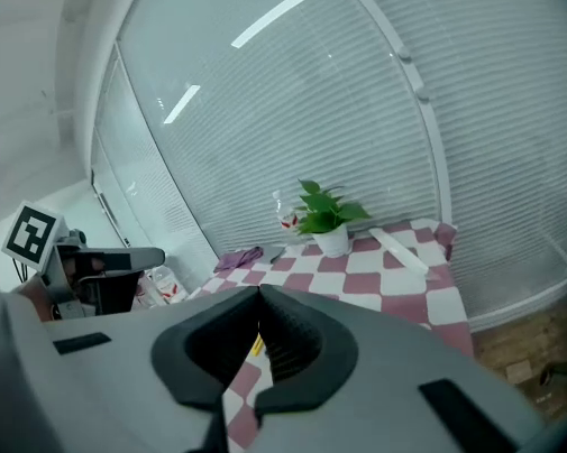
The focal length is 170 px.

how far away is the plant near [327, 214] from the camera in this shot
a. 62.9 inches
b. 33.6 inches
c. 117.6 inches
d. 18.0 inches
d. 18.0 inches
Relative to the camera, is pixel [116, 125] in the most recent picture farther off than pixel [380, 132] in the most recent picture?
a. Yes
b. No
a. Yes
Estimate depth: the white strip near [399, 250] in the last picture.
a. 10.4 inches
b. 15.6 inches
b. 15.6 inches
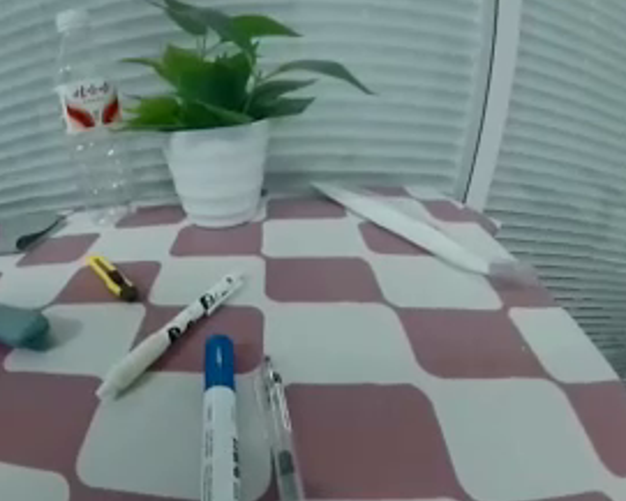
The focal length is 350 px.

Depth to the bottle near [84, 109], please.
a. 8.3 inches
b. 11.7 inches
b. 11.7 inches
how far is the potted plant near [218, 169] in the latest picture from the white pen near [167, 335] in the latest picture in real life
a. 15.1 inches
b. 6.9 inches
b. 6.9 inches
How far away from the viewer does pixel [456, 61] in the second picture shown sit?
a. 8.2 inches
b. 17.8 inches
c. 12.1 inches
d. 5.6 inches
b. 17.8 inches
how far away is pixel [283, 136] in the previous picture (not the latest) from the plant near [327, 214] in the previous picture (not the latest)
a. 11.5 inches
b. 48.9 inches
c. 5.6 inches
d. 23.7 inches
a. 11.5 inches
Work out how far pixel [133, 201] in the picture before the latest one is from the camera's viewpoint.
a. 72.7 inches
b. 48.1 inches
b. 48.1 inches
